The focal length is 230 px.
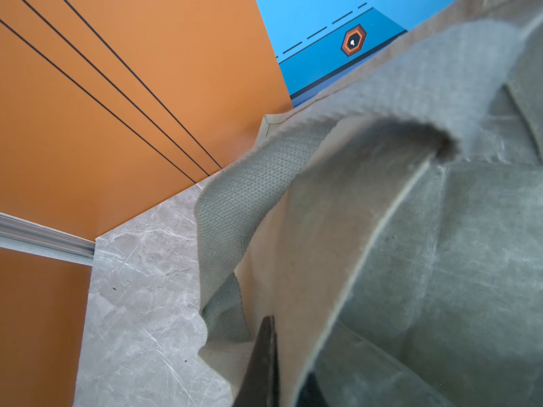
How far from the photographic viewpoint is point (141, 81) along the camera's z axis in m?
0.35

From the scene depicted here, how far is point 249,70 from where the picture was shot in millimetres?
381

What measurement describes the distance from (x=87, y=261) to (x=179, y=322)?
0.35m

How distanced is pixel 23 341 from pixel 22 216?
0.730ft

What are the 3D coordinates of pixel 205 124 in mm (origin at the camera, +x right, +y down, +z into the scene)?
(-124, -140, 436)

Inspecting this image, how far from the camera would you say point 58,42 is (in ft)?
0.96

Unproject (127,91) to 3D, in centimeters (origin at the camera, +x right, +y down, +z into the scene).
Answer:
(-22.0, -16.1, 35.5)

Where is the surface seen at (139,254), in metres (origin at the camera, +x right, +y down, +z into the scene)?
(-0.293, 0.106, 0.524)

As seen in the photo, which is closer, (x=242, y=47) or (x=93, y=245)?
(x=242, y=47)

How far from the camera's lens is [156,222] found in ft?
1.79

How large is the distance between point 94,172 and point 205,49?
309 mm

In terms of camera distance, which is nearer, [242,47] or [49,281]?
[242,47]

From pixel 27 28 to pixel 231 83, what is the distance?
246 mm

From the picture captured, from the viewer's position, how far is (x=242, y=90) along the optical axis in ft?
1.33

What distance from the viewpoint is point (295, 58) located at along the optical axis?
0.39 metres

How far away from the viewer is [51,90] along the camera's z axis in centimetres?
32.8

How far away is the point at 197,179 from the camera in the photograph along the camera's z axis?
0.54 meters

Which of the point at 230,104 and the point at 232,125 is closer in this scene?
the point at 230,104

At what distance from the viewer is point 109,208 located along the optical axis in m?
0.54

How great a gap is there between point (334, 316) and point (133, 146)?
471mm

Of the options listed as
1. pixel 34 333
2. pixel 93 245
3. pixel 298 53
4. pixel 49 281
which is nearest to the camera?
pixel 298 53

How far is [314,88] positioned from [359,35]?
108mm

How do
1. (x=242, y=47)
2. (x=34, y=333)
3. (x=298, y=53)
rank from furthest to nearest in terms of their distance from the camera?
(x=34, y=333) → (x=298, y=53) → (x=242, y=47)
